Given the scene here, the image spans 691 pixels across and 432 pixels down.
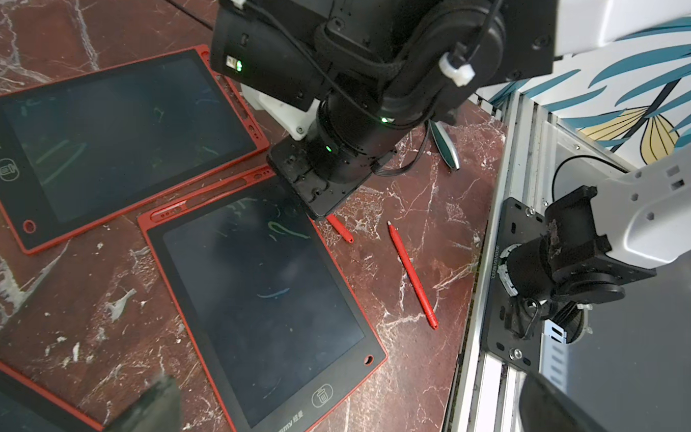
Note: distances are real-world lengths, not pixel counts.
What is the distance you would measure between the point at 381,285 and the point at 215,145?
0.223 meters

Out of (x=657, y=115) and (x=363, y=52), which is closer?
(x=363, y=52)

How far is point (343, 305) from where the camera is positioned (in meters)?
0.346

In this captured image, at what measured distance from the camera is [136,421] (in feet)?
0.262

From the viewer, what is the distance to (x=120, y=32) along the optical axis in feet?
1.208

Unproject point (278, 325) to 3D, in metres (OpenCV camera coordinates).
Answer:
(-0.061, 0.092, 0.319)

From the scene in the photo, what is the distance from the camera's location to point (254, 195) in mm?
353

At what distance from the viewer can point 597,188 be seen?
0.309m

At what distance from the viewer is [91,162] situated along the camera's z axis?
1.024 feet

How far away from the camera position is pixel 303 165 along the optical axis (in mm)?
274

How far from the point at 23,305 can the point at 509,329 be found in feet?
1.482

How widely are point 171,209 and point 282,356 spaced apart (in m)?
0.163

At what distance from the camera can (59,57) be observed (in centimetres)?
33.6

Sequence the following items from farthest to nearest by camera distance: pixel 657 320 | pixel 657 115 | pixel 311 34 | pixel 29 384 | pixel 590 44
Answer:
pixel 657 115 → pixel 657 320 → pixel 29 384 → pixel 311 34 → pixel 590 44

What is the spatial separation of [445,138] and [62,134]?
0.421 meters

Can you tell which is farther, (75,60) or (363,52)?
(75,60)

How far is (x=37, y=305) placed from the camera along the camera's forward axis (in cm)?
26.9

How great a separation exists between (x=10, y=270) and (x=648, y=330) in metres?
0.708

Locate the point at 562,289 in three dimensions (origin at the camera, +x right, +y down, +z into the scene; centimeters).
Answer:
(21.3, 6.7, 33.8)

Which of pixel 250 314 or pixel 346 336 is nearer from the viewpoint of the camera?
pixel 250 314

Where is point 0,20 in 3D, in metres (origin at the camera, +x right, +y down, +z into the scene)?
(-0.339, -0.181, 0.329)

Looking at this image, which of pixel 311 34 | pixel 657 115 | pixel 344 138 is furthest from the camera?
pixel 657 115

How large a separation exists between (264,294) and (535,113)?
1.717 ft
